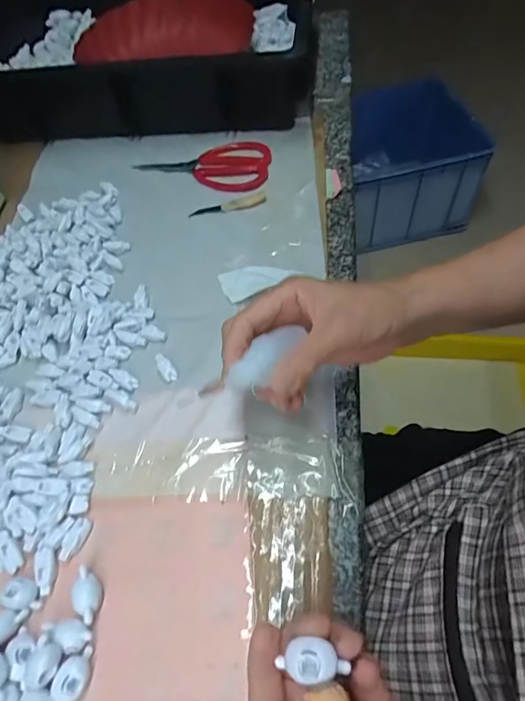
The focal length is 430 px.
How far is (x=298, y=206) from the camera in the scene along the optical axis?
1.554 ft

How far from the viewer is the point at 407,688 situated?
29.8 cm

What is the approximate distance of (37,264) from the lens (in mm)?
435

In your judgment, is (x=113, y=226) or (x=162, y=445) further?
(x=113, y=226)

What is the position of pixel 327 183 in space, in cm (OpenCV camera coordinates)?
(7.4, -19.0, 49.7)

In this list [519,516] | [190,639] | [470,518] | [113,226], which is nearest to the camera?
[519,516]

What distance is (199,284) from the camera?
0.43m

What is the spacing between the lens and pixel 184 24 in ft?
2.24

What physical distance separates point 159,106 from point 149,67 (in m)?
0.05

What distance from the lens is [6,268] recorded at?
0.42m

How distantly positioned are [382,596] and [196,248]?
36.3cm

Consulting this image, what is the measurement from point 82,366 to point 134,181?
273 millimetres

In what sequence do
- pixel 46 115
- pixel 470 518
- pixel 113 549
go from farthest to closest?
pixel 46 115 > pixel 470 518 > pixel 113 549

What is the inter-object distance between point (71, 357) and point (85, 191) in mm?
246

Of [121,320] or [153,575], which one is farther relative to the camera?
[121,320]

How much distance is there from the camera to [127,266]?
0.45 m

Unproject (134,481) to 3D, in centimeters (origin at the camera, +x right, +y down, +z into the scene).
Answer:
(-9.7, 9.9, 32.8)

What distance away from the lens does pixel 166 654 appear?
0.27m

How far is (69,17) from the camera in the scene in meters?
0.74

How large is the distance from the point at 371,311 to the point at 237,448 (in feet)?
0.47

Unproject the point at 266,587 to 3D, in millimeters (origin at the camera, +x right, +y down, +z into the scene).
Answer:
(3, 154, 279)

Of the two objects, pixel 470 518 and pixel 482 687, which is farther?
pixel 470 518

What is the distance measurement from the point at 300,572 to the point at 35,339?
30.3 centimetres
